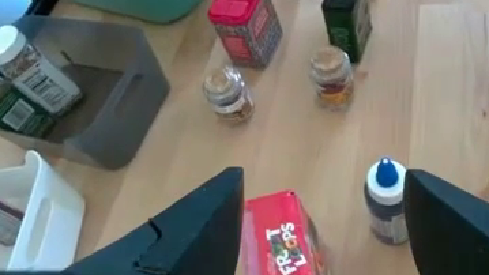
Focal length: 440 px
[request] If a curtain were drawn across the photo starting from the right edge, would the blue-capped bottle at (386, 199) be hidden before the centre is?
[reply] yes
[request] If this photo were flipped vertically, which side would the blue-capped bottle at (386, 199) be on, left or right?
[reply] right
